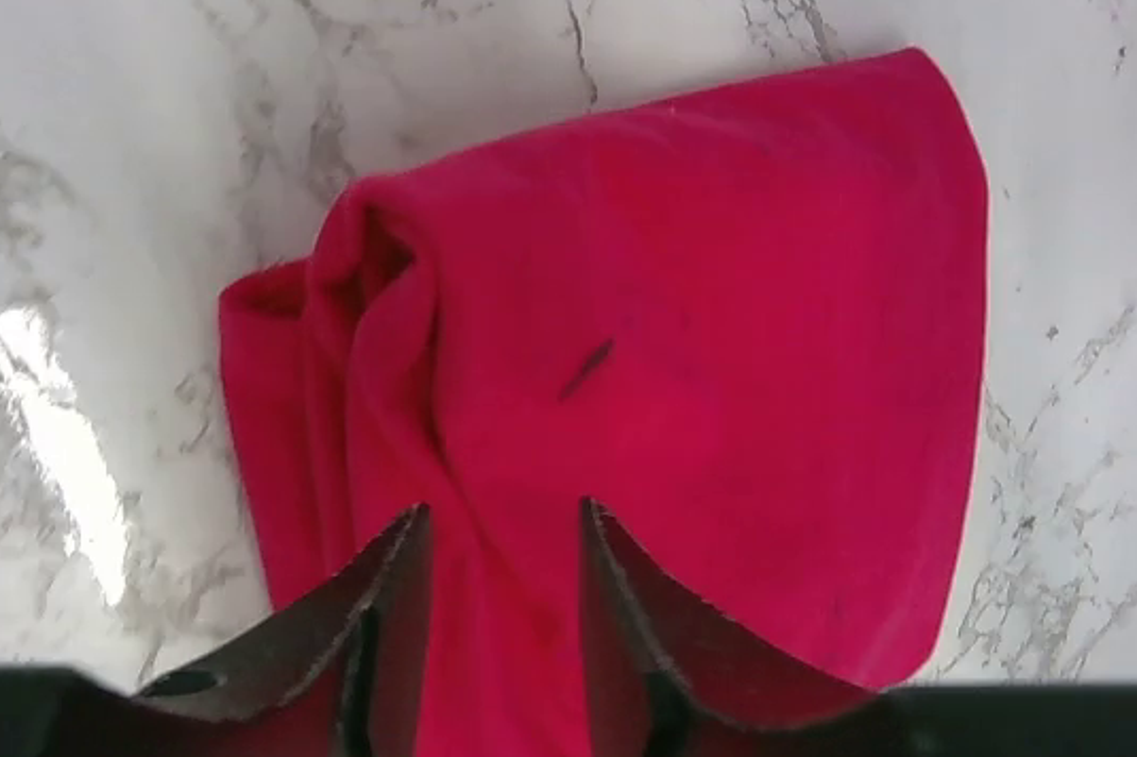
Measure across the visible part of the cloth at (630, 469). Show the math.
Real size ≈ 22.4 cm
Edges: (268, 571), (979, 371)
Size in the image = √((979 - 268)² + (571 - 371)²) = 739 px
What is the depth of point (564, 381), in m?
0.188
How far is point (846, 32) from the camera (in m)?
0.246
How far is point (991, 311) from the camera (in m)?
0.300
